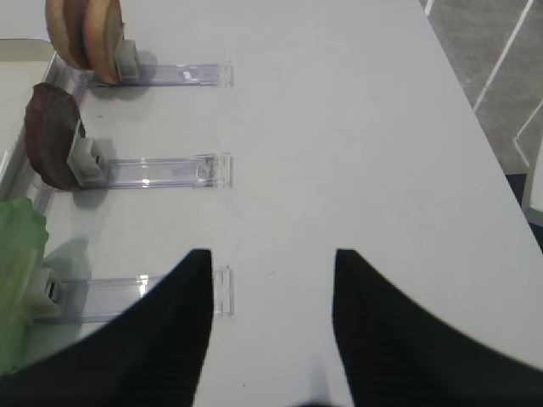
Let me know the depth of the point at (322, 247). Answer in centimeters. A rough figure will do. about 36 centimeters
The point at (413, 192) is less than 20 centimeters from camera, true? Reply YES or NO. NO
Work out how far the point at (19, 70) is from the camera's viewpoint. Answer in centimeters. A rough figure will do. about 49 centimeters
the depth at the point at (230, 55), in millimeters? about 523 millimeters
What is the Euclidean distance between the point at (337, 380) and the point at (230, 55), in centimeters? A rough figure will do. about 39 centimeters
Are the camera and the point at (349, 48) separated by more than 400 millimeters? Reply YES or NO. YES
